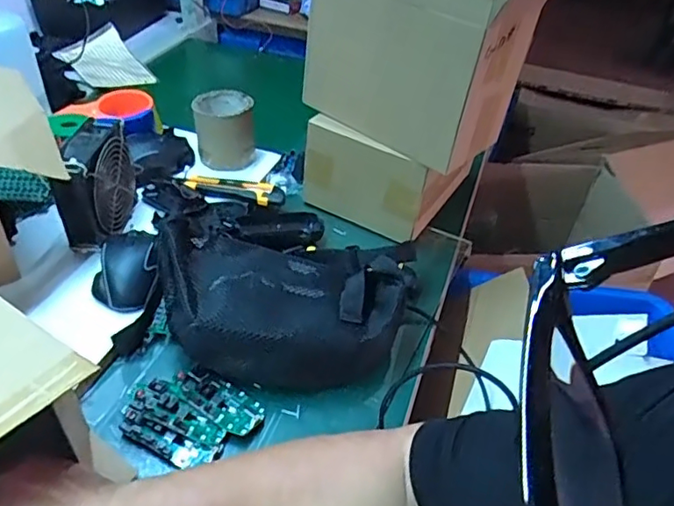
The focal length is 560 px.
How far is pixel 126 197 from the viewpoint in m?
0.699

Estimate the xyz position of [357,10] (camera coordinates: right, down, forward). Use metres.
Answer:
(0.023, -0.273, 0.637)

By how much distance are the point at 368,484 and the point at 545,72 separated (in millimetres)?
1782

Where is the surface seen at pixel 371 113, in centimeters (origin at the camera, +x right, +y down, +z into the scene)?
(5.2, -21.0, 85.2)

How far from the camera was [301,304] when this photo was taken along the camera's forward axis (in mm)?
566

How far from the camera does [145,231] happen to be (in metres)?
0.678

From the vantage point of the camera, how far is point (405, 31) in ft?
2.012

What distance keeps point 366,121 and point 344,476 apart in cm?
59.6

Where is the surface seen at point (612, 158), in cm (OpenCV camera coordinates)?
(62.0, -21.3, 127.1)

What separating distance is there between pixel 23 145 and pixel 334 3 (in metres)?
0.377

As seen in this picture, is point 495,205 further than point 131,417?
Yes

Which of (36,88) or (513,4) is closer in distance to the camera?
(513,4)

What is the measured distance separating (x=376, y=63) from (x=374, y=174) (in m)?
0.147

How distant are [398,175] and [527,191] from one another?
0.621 m

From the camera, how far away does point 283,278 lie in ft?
1.940

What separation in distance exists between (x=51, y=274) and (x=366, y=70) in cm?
46.6

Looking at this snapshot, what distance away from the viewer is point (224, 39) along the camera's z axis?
54.56 inches

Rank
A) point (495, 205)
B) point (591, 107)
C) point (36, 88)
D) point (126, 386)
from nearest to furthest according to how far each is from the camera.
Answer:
point (126, 386) → point (36, 88) → point (495, 205) → point (591, 107)

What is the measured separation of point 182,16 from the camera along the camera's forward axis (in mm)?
1337

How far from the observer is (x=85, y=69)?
3.586 ft

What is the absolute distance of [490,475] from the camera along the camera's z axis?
14.97 inches

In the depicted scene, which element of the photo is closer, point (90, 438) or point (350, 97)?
point (90, 438)

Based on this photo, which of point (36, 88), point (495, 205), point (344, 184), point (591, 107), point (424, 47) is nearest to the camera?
point (424, 47)
